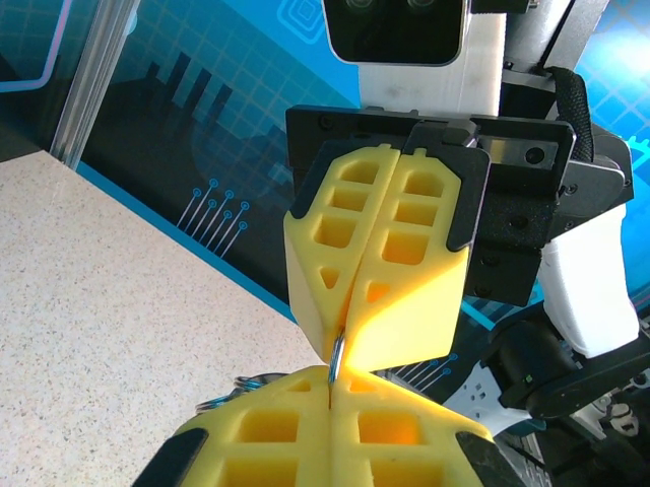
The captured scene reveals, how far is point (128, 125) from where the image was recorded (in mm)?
736

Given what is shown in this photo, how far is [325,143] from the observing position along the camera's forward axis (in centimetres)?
13.0

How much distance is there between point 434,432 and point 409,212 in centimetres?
6.0

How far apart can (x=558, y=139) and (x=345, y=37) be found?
79mm

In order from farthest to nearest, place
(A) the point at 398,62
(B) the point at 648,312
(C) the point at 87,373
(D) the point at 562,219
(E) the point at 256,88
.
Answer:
(B) the point at 648,312
(E) the point at 256,88
(C) the point at 87,373
(D) the point at 562,219
(A) the point at 398,62

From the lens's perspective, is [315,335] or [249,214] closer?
[315,335]

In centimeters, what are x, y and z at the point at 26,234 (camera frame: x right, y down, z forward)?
(-44.7, -1.2, 58.7)

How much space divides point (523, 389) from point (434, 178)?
1.171ft

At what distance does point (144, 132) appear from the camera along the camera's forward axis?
738 mm

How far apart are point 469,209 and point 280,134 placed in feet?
2.06

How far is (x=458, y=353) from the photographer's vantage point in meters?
0.83

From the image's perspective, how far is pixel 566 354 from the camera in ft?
1.25

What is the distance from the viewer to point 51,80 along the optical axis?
0.63 m

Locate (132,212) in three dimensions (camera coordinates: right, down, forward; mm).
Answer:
(-373, -59, 762)

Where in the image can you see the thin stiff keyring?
(336,353)

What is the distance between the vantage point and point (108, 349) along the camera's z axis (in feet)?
1.77

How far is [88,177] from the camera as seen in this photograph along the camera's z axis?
0.77 metres

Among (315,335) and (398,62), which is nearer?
(315,335)
